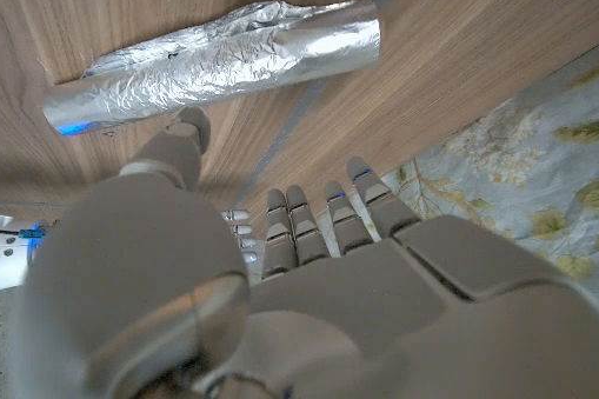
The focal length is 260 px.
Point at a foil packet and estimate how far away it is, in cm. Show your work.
Location: (220, 61)
Opposite edges: (48, 95), (376, 20)
Size in the image = √((376 - 48)² + (95 - 20)²) = 336 px
Real size ≈ 29.2 cm
Depth = focal length × real size / size in the image = 260 × 29.2 / 336 = 22.6 cm
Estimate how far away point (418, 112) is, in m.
0.35
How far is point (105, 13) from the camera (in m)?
0.20
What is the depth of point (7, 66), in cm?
23.4
